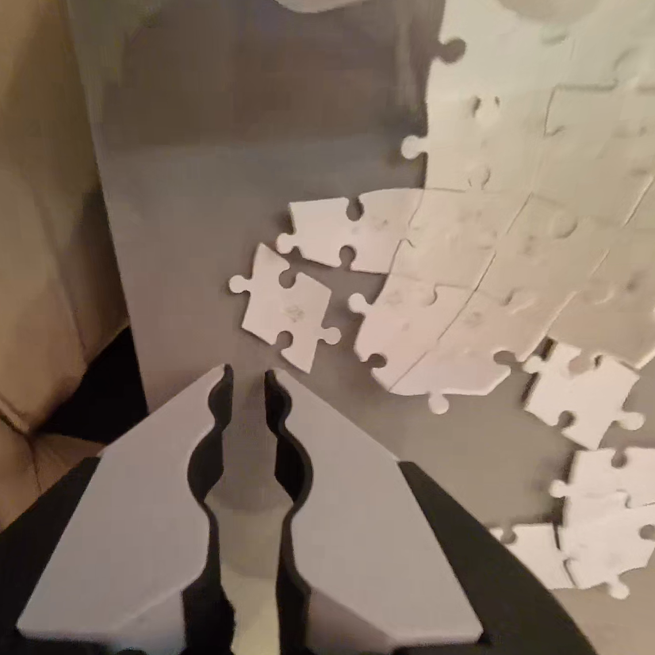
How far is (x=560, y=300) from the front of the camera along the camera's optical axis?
0.14 meters

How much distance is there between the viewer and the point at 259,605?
157 millimetres

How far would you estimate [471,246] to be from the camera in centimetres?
15.2

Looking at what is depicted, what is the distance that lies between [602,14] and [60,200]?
7.62 inches

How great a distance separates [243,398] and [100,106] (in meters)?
0.10

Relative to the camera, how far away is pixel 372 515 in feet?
0.26

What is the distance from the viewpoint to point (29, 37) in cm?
19.2

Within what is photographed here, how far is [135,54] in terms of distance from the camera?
0.15 m

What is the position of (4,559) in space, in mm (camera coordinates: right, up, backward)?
(-50, -36, -59)

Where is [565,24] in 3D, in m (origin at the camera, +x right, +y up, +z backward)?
(0.046, 0.058, -0.119)

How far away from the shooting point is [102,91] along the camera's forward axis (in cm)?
15.1

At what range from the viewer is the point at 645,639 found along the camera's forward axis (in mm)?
166

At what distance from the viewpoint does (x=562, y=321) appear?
0.14m

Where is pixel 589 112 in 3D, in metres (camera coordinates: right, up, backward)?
(0.059, 0.047, -0.134)
